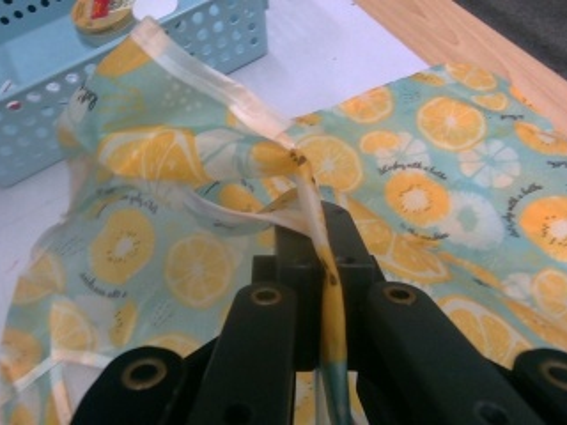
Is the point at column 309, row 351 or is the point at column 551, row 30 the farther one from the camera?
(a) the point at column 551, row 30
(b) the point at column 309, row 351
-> a
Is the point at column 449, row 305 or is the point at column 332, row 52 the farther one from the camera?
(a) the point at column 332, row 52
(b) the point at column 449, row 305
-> a
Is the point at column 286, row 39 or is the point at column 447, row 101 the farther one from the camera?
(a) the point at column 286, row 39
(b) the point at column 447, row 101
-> a
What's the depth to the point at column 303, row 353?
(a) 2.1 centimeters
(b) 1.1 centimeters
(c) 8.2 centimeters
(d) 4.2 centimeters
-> c
